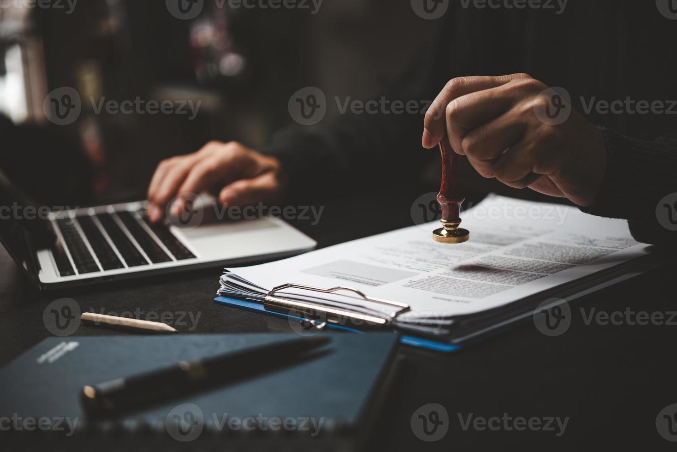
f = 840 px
Can you see whether the laptop keyboard at column 118, row 242 or the blue clipboard is farther from the camera? Answer: Comparing the blue clipboard and the laptop keyboard at column 118, row 242, the more distant object is the laptop keyboard.
What would the white document at column 458, row 270 measure tip to tip? Answer: The estimated length of the white document at column 458, row 270 is 13.1 inches.
